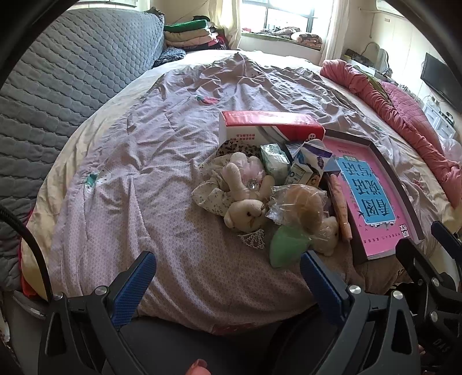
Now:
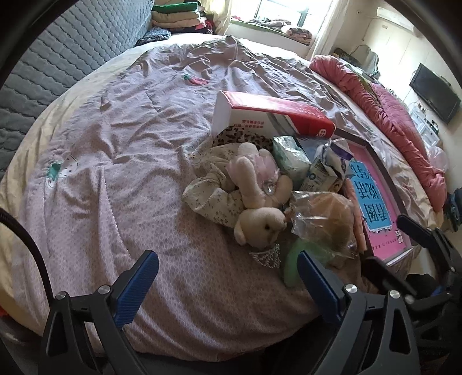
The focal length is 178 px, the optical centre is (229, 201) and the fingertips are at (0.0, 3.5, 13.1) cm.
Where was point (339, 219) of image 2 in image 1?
[305, 204]
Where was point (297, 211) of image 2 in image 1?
[275, 201]
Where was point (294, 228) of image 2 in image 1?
[270, 214]
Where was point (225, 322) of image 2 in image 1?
[217, 292]
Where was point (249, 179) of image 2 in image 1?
[235, 179]
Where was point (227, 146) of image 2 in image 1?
[224, 156]
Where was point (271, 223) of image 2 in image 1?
[251, 210]
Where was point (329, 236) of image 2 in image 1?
[297, 219]
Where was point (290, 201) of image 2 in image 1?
[270, 194]
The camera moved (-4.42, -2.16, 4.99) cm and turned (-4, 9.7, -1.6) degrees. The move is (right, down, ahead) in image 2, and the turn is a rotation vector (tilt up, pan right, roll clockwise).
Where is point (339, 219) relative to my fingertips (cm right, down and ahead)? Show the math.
Same point in image 1: (305, 204)
Lens distortion: too large to triangulate
Depth by eye ≈ 12.8 cm
Right of the camera ≈ 9.2 cm
Down from the camera ≈ 1.5 cm
From the fingertips = (right, down, depth) - fingertips = (9.2, 1.5, 12.8) - (0.0, 3.5, 13.1) = (9.2, -2.0, -0.3) cm
Between the fingers? no
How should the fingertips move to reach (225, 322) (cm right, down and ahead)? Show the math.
Same point in image 1: (217, 292)
Lens distortion: too large to triangulate
Depth by eye ≈ 13.6 cm
Right of the camera ≈ -0.3 cm
Down from the camera ≈ 11.2 cm
From the fingertips = (right, down, depth) - fingertips = (-0.3, 11.2, 13.6) - (0.0, 3.5, 13.1) = (-0.3, 7.7, 0.5) cm
Between the fingers? no
